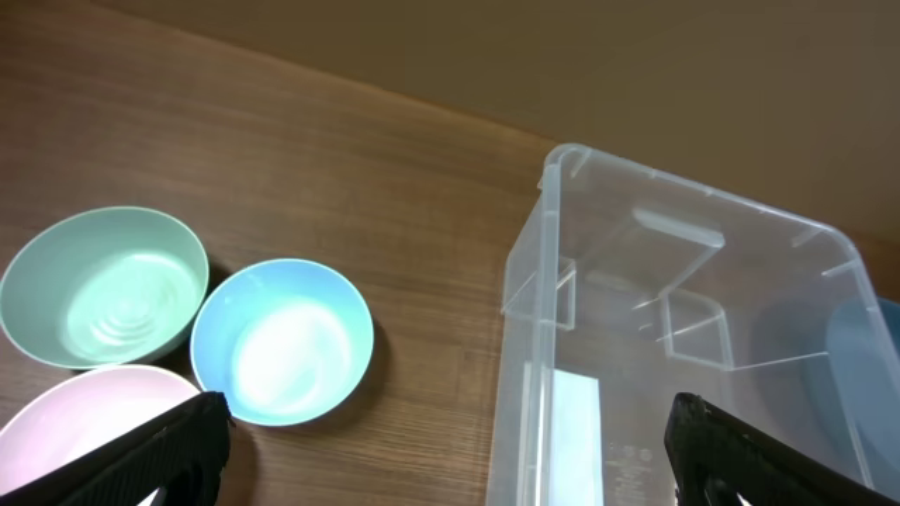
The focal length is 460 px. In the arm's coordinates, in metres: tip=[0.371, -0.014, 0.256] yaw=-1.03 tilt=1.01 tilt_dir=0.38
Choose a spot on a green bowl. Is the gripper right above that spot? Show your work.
Green bowl: pixel (104, 281)
Going straight down, the gripper lands at: (357, 492)
Error right in the image ≈ -0.207 m
Error up in the image ≈ 0.139 m
Image right, in the arm's axes = (cos(yaw), sin(yaw)) = (cos(-1.03), sin(-1.03)) = (0.515, -0.857)
Image up, in the arm's axes = (-sin(yaw), cos(yaw)) = (0.857, 0.515)
Move = error right × image right + error up × image up = -0.207 × (0.515, -0.857) + 0.139 × (0.857, 0.515) = (0.013, 0.249) m
Goal = tip + move = (0.371, -0.014) + (0.013, 0.249) = (0.384, 0.235) m
Length of the move = √(0.013² + 0.249²) = 0.249 m
Lined up (within 0.02 m)? 0.249 ≥ 0.02, so no
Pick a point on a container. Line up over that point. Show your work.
Container: pixel (682, 290)
Going straight down, the gripper lands at: (357, 492)
Error right in the image ≈ 0.307 m
Error up in the image ≈ 0.189 m
Image right, in the arm's axes = (cos(yaw), sin(yaw)) = (cos(-1.03), sin(-1.03)) = (0.515, -0.857)
Image up, in the arm's axes = (-sin(yaw), cos(yaw)) = (0.857, 0.515)
Move = error right × image right + error up × image up = 0.307 × (0.515, -0.857) + 0.189 × (0.857, 0.515) = (0.320, -0.166) m
Goal = tip + move = (0.371, -0.014) + (0.320, -0.166) = (0.691, -0.180) m
Length of the move = √(0.320² + (-0.166)²) = 0.360 m
Lined up to begin with (within 0.02 m)? 0.360 ≥ 0.02, so no
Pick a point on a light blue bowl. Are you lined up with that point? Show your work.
Light blue bowl: pixel (283, 339)
Going straight down, the gripper lands at: (357, 492)
Error right in the image ≈ -0.069 m
Error up in the image ≈ 0.107 m
Image right, in the arm's axes = (cos(yaw), sin(yaw)) = (cos(-1.03), sin(-1.03)) = (0.515, -0.857)
Image up, in the arm's axes = (-sin(yaw), cos(yaw)) = (0.857, 0.515)
Move = error right × image right + error up × image up = -0.069 × (0.515, -0.857) + 0.107 × (0.857, 0.515) = (0.056, 0.114) m
Goal = tip + move = (0.371, -0.014) + (0.056, 0.114) = (0.427, 0.100) m
Length of the move = √(0.056² + 0.114²) = 0.127 m
Lined up (within 0.02 m)? 0.127 ≥ 0.02, so no
